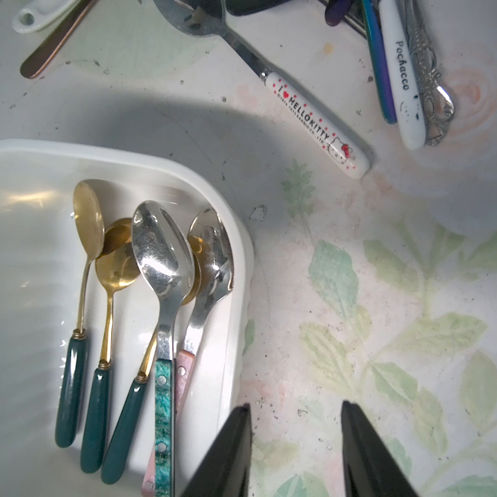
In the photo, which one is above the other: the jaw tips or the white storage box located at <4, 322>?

the white storage box located at <4, 322>

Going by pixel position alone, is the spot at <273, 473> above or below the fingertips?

below

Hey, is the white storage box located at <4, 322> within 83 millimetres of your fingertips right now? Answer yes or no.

no

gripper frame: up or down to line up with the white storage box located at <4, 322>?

down

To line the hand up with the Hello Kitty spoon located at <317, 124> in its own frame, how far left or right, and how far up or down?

19 millimetres to the right and 77 millimetres up

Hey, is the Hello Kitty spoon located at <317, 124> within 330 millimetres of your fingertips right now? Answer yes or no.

yes

